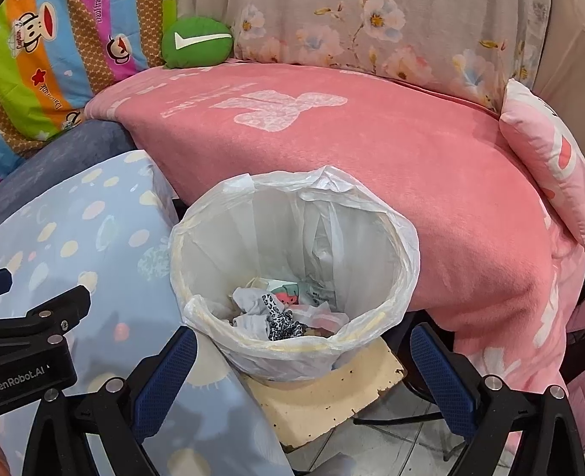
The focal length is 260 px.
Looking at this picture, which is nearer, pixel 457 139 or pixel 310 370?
pixel 310 370

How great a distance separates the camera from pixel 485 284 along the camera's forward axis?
266 mm

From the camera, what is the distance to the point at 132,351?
190mm

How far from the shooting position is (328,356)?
0.188 m

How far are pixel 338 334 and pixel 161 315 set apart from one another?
0.161 metres

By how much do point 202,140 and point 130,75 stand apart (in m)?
0.915

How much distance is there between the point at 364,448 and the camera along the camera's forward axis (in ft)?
2.143

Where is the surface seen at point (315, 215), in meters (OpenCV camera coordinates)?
(0.031, -0.032, 0.366)

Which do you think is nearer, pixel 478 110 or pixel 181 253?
pixel 181 253

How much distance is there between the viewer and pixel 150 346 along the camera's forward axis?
195 mm

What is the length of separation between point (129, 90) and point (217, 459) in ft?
3.662

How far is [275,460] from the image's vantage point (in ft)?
0.464

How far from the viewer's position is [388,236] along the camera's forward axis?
0.288m

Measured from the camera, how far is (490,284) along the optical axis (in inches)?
10.24

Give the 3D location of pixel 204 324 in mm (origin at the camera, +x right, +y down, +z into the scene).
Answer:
(-72, 69, 198)

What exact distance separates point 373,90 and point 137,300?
71.8 cm

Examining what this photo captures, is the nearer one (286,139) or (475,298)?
(475,298)

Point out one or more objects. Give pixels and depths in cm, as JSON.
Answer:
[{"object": "lined trash bin", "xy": [295, 266], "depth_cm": 44.7}]
